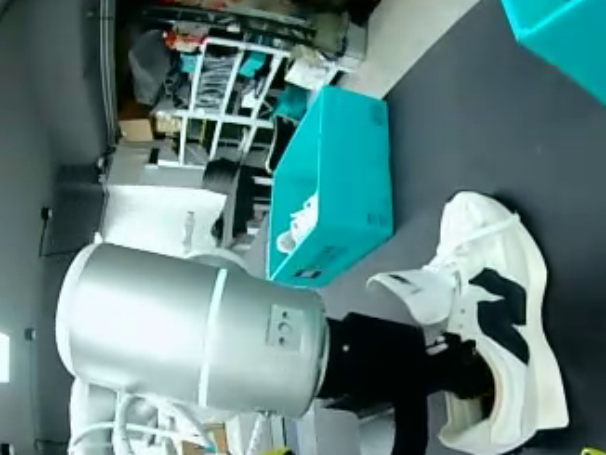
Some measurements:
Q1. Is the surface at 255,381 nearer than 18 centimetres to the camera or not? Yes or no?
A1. no

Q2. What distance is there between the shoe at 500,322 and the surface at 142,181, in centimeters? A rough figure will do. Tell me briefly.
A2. Taking depth into account, the shoe at 500,322 and the surface at 142,181 are 546 centimetres apart.

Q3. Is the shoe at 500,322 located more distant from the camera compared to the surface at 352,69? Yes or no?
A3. no

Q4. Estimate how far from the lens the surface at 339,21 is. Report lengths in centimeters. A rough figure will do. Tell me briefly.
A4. From where the picture was taken, the surface at 339,21 is about 336 centimetres away.

